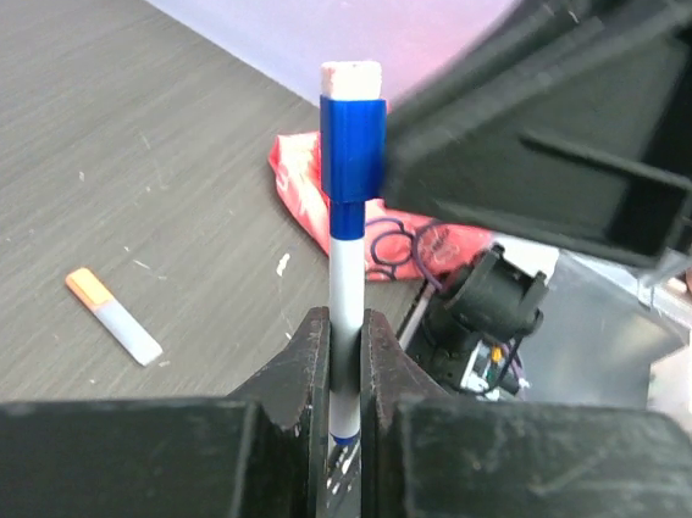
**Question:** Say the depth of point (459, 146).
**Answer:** 4.2 inches

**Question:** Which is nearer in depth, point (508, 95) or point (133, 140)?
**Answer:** point (508, 95)

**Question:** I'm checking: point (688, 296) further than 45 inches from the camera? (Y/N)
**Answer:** N

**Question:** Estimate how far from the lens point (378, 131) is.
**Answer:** 4.2 inches

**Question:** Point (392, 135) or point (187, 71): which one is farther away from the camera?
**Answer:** point (187, 71)

